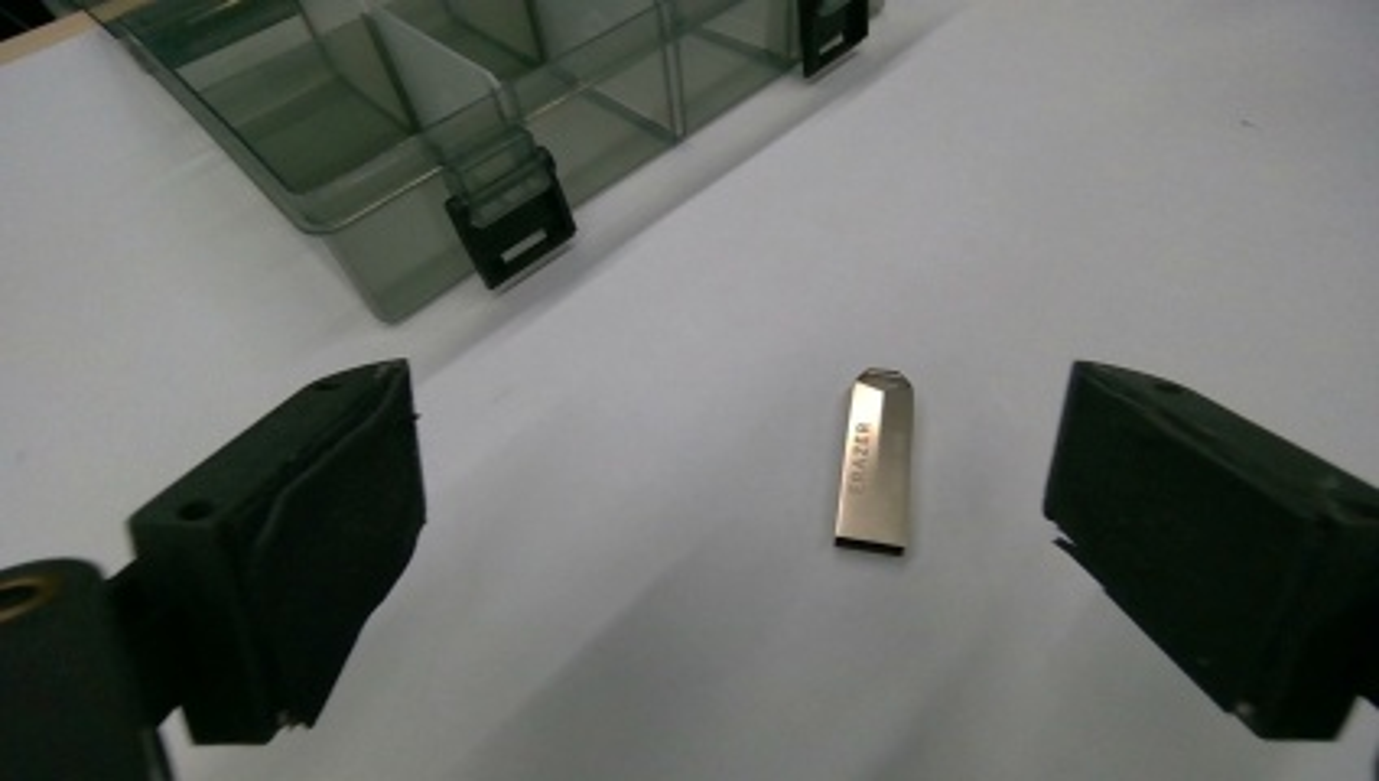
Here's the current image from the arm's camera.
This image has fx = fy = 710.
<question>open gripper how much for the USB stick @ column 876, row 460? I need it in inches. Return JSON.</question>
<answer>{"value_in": 0.5}</answer>
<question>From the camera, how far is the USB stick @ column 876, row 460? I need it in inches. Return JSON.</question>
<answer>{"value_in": 5.3}</answer>
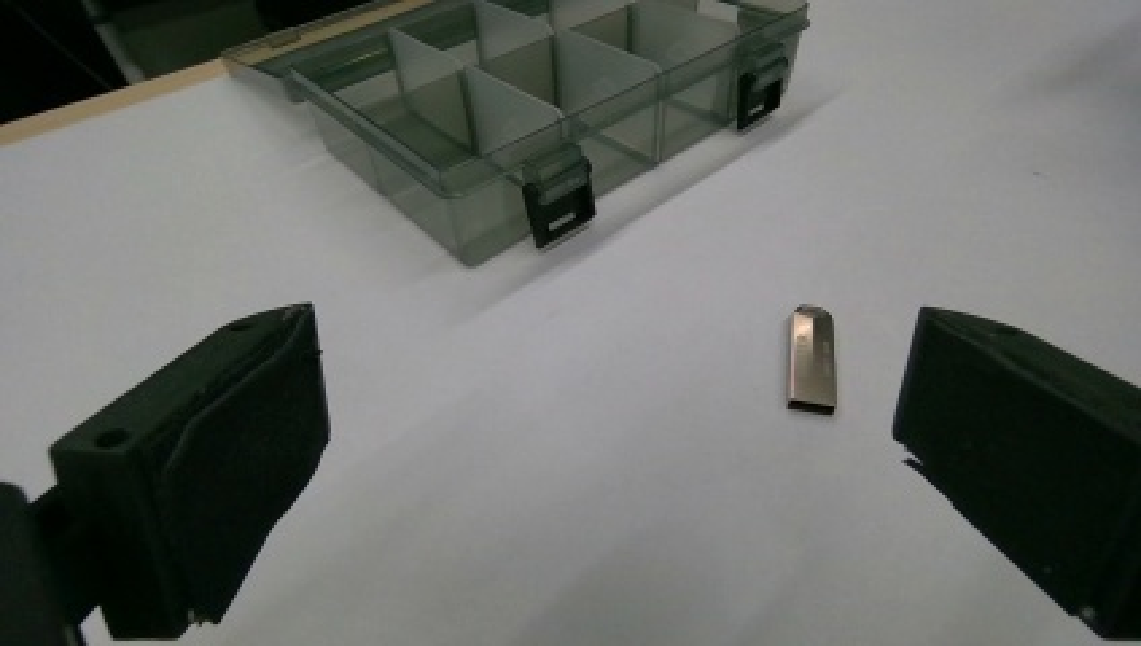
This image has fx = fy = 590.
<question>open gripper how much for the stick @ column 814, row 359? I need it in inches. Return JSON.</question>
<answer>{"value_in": 0.5}</answer>
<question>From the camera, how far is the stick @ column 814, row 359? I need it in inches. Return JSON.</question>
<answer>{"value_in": 6.7}</answer>
